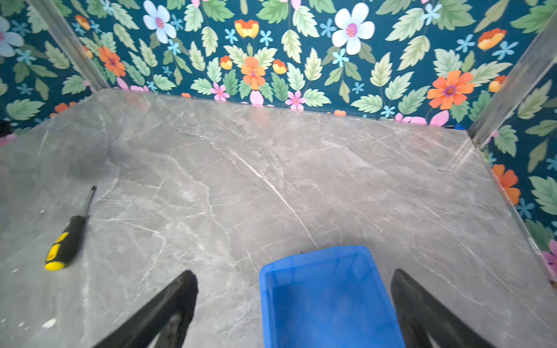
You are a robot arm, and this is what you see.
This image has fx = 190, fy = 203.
Question: Where does the screwdriver sit, left or right, with respect to the gripper?
Answer: left

Question: The screwdriver: how far in front of the fingers, along the direction the hand points (cm)?
Answer: 14.8

